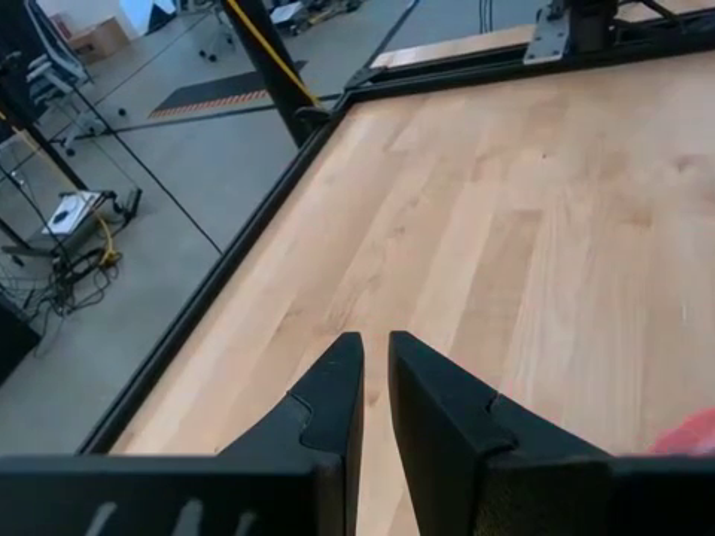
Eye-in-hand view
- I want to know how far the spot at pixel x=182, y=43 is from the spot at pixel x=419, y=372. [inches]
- 228.8 inches
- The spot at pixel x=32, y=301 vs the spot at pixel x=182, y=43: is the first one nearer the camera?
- yes
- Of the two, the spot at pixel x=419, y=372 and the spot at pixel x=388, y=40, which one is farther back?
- the spot at pixel x=388, y=40
